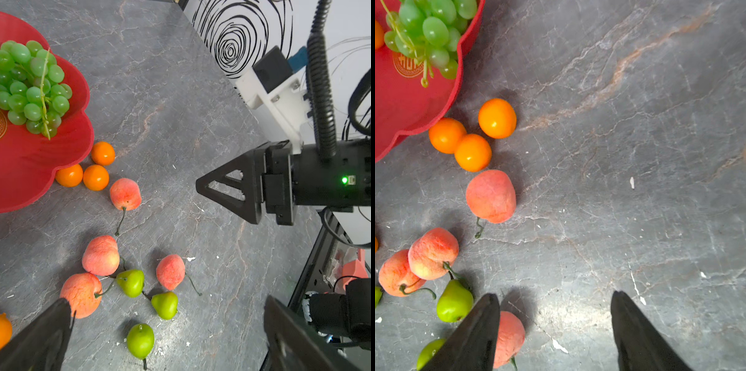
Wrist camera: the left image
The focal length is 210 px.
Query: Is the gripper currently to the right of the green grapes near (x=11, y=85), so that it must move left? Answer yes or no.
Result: Yes.
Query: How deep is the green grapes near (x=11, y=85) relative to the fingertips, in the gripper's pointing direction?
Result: 20.5 cm more.
